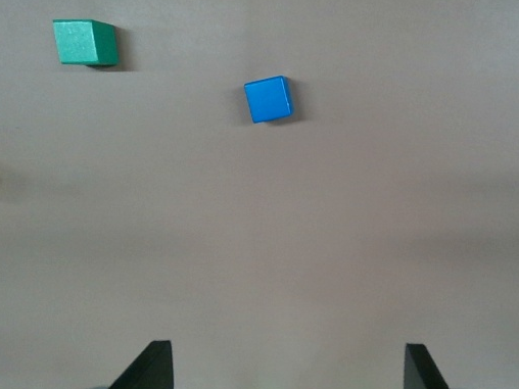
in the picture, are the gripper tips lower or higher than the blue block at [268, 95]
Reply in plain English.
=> In the picture, the gripper tips appear lower than the blue block at [268, 95].
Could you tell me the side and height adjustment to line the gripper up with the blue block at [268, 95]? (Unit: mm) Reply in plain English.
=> Go 49 mm to the left and 162 mm up.
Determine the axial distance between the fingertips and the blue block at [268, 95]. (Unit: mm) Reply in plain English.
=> 348 mm forward.
